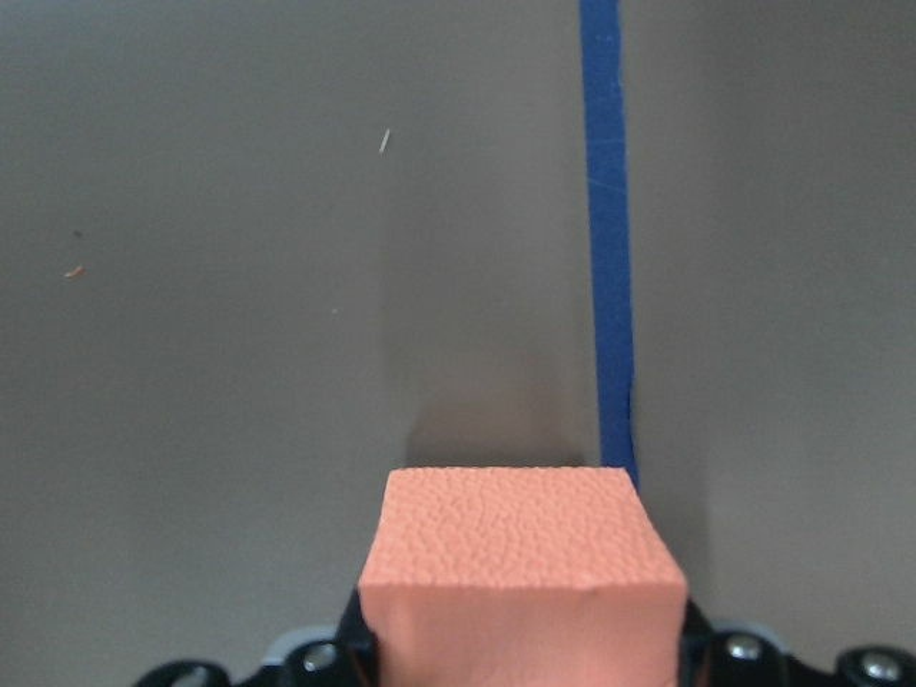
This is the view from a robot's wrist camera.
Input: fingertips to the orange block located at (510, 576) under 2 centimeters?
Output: No
